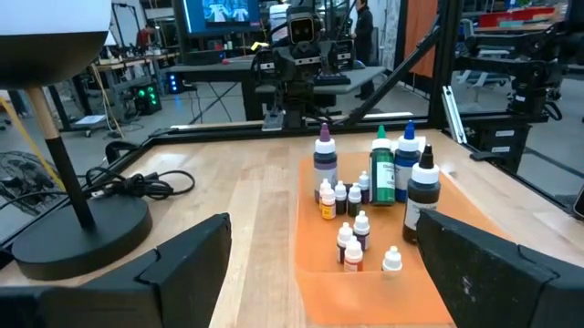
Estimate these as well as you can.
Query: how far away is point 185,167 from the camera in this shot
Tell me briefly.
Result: Approximately 615 millimetres.
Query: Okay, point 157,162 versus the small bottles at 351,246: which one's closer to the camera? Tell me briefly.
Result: The small bottles at 351,246, by the look of it.
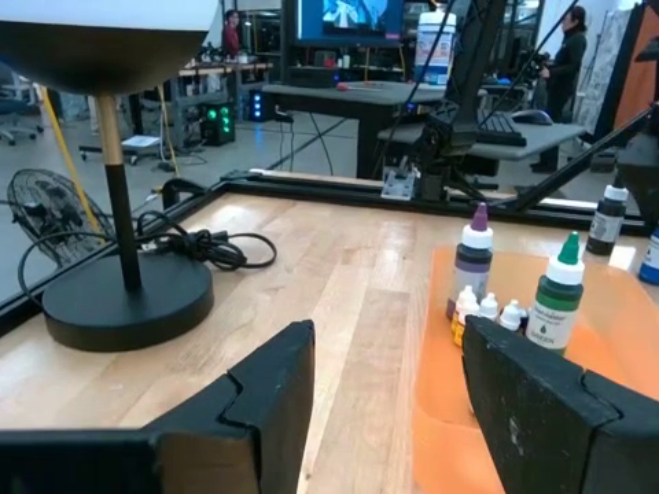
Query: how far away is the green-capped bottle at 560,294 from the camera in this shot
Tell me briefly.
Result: Approximately 341 millimetres.
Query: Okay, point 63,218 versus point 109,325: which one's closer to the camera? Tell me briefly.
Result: Point 109,325, by the look of it.
